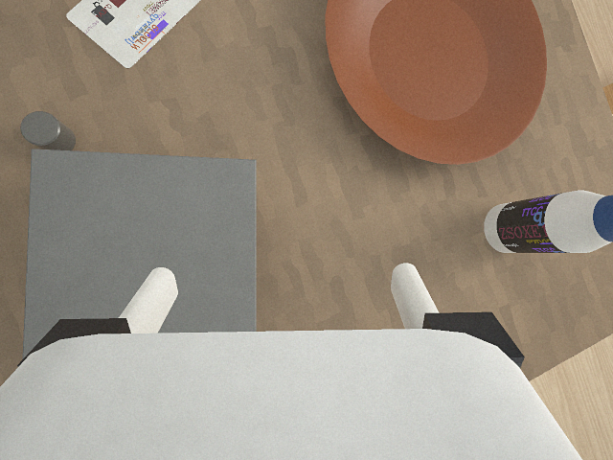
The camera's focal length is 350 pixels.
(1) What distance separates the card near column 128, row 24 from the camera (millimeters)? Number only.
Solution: 254
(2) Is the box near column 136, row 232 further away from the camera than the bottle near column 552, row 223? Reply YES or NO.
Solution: NO
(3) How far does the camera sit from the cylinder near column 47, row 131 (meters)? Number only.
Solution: 0.217
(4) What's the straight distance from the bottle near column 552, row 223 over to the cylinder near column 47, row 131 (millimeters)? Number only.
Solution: 335
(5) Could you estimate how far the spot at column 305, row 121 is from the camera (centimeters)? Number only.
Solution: 27.9
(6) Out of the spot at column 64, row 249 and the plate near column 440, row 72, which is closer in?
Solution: spot at column 64, row 249
